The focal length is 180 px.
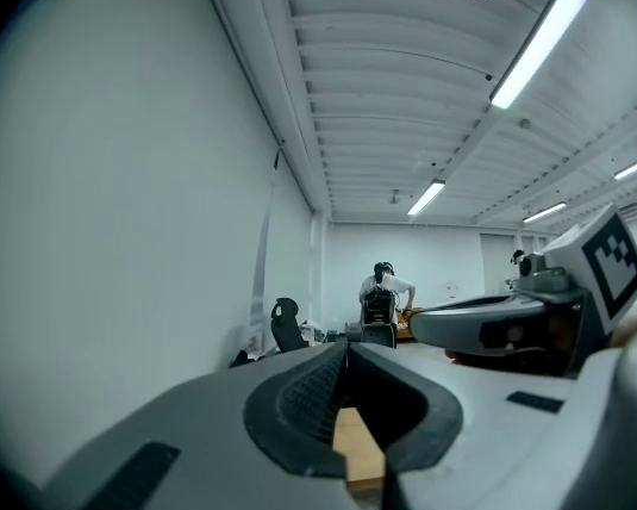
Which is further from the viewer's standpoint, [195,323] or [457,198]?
[457,198]

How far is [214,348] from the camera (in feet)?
3.08

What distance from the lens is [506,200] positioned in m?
2.51

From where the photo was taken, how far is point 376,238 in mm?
4212

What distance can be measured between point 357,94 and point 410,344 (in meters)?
4.11

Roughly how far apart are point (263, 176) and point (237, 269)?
2.782ft

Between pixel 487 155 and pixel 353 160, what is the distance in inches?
79.58

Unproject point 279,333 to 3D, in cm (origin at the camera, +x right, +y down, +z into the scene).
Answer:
(-25.8, 49.7, 110.2)

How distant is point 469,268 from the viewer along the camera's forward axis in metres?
3.64

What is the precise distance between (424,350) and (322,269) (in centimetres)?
247.9

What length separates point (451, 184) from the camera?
253.9cm

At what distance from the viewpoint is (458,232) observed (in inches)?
154.72

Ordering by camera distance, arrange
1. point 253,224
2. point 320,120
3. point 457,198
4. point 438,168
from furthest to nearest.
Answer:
1. point 457,198
2. point 438,168
3. point 320,120
4. point 253,224

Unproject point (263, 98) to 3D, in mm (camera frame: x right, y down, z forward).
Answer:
(-499, -1293, 1200)

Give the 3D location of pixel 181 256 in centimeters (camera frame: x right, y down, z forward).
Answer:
(-63.6, 1.0, 74.7)

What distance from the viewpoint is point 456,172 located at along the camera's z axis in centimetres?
198.8

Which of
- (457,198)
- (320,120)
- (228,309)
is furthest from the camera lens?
(457,198)

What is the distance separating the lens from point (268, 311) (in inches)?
64.73

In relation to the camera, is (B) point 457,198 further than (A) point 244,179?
Yes

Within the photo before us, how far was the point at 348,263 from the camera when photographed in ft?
13.51

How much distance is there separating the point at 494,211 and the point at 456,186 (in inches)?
65.55

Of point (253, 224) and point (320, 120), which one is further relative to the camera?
point (320, 120)

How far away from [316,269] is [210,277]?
2404 millimetres
